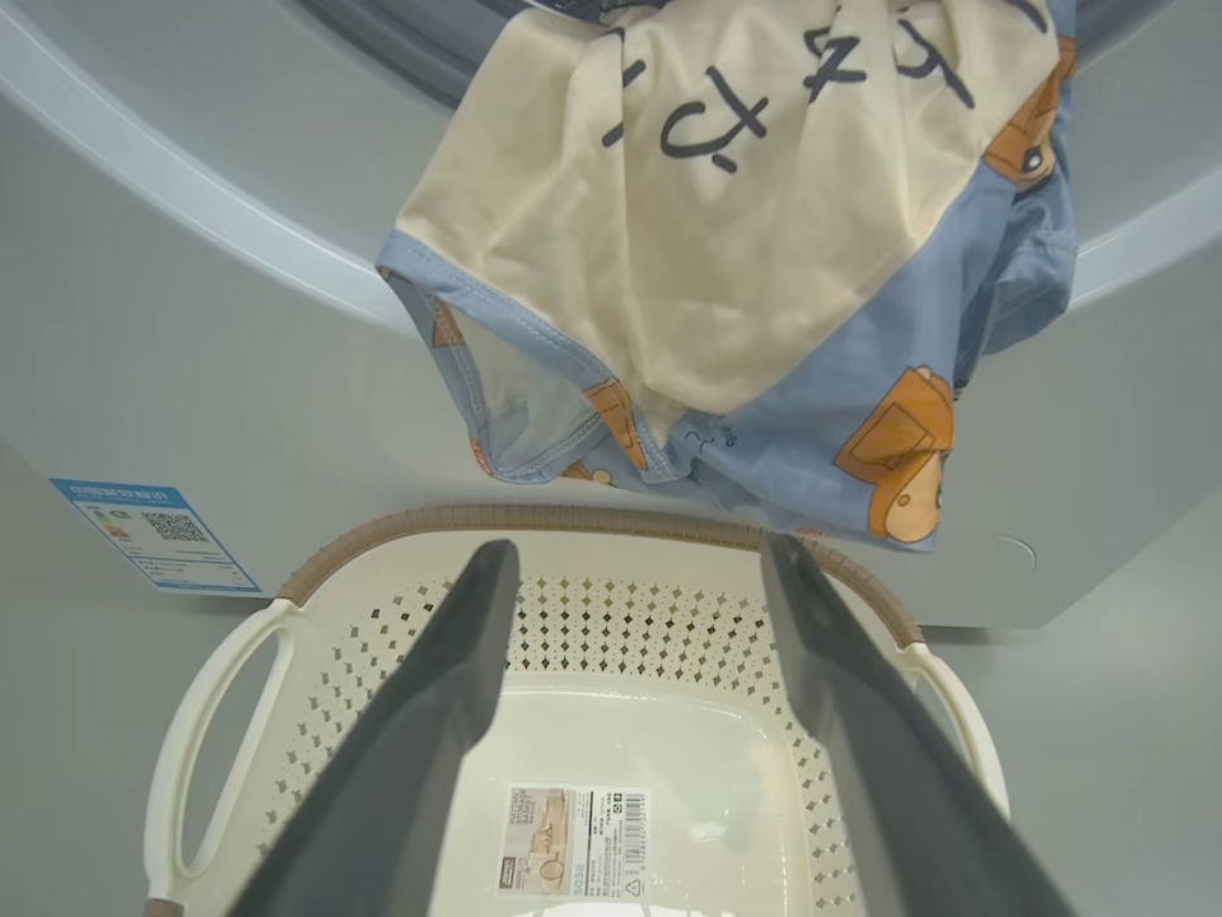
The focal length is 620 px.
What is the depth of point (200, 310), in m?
0.22
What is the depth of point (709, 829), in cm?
35.8
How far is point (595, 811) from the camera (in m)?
0.35
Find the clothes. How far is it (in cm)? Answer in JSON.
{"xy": [705, 256], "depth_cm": 17.7}
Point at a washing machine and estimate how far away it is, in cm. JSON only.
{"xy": [70, 320], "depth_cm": 22.5}
